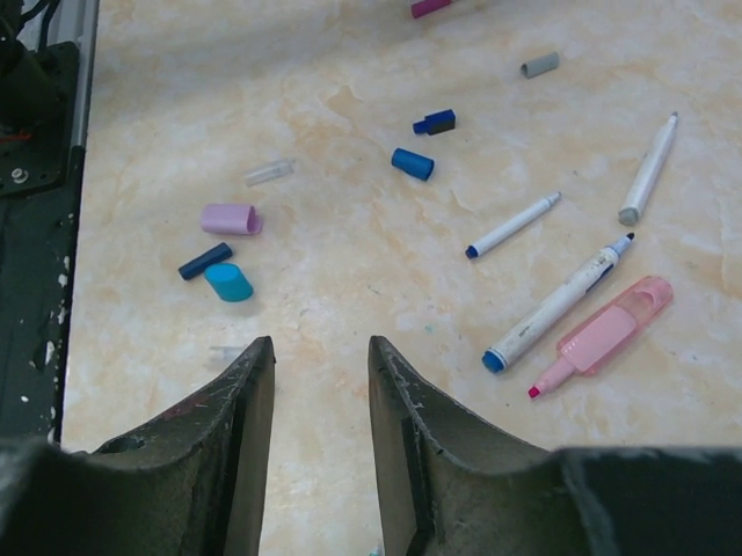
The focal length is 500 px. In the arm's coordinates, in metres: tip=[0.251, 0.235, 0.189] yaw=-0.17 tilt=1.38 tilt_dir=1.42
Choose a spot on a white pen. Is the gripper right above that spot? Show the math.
White pen: pixel (500, 356)
Spot straight below the gripper: (360, 459)
Gap right in the picture ≈ 0.087 m
Gap up in the picture ≈ 0.055 m
Picture right, in the arm's axes = (cos(yaw), sin(yaw)) = (cos(-0.17), sin(-0.17)) = (0.986, -0.169)
Picture up, in the arm's axes = (-sin(yaw), cos(yaw)) = (0.169, 0.986)
Move = gap right × picture right + gap up × picture up = 0.087 × (0.986, -0.169) + 0.055 × (0.169, 0.986) = (0.095, 0.040) m
Goal = tip + move = (0.251, 0.235) + (0.095, 0.040) = (0.346, 0.275) m
Distance to move = √(0.095² + 0.040²) = 0.103 m
Lined up (within 0.02 m)? 0.103 ≥ 0.02, so no
